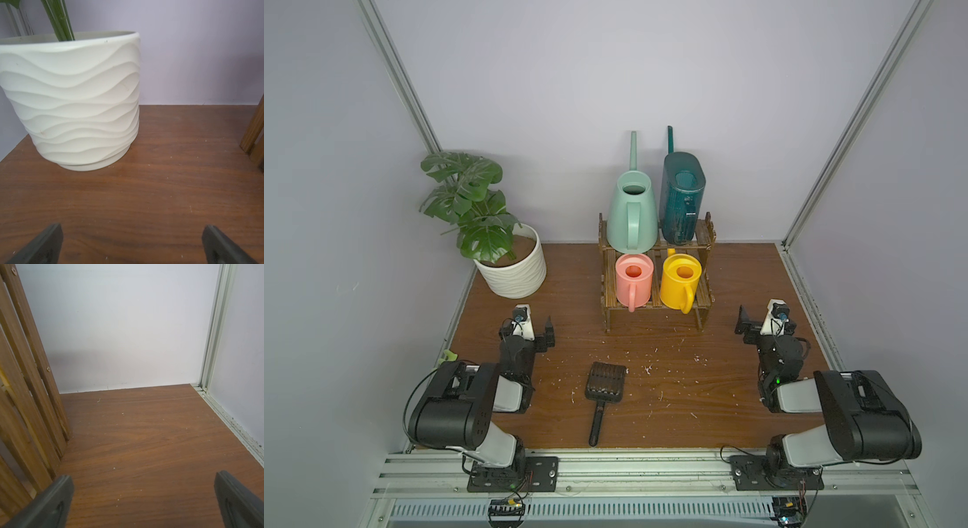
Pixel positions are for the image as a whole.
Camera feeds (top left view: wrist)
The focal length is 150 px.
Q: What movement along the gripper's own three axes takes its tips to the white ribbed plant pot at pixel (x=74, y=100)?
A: 2.6 inches left; 1.9 inches up; 4.6 inches forward
